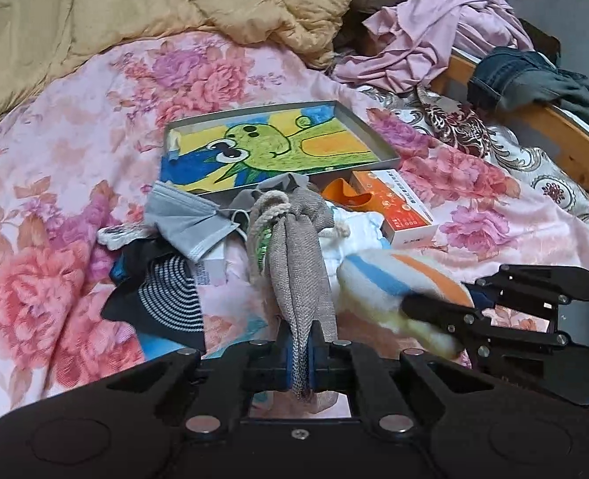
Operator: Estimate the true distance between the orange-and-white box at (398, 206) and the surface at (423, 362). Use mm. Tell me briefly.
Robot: Roughly 358 mm.
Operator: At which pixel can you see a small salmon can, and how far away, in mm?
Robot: This photo doesn't show any small salmon can.
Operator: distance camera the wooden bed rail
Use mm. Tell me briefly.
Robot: About 435 mm from the camera.
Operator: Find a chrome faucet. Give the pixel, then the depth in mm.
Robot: The camera can't see the chrome faucet from here.
